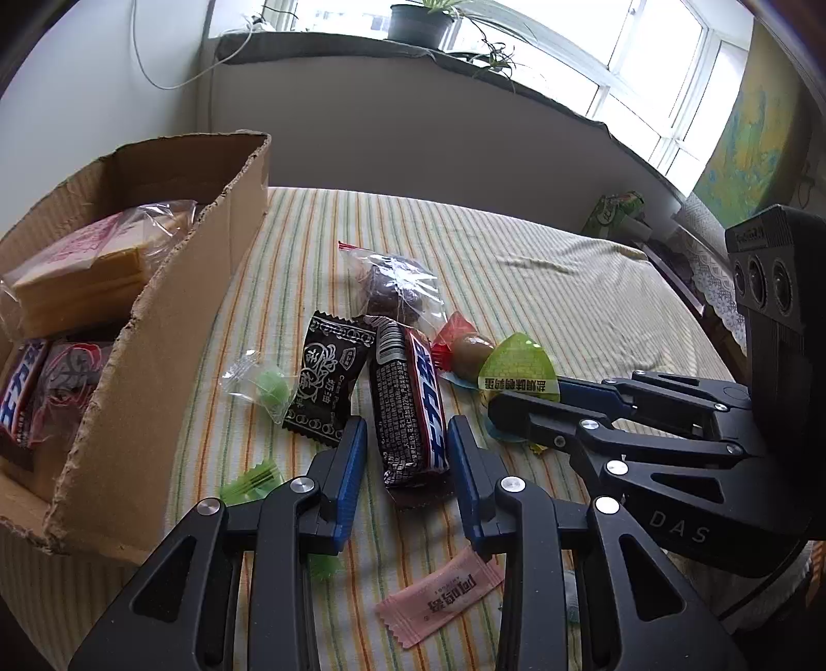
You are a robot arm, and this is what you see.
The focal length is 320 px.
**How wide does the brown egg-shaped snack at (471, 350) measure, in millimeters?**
19 millimeters

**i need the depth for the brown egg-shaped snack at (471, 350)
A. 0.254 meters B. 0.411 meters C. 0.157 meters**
C

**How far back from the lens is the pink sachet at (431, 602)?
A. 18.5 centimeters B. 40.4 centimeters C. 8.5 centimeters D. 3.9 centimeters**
C

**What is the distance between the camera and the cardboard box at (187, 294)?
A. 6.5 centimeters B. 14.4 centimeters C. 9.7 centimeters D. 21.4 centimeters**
C

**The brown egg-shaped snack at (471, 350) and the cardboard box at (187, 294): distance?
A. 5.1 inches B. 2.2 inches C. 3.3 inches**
A

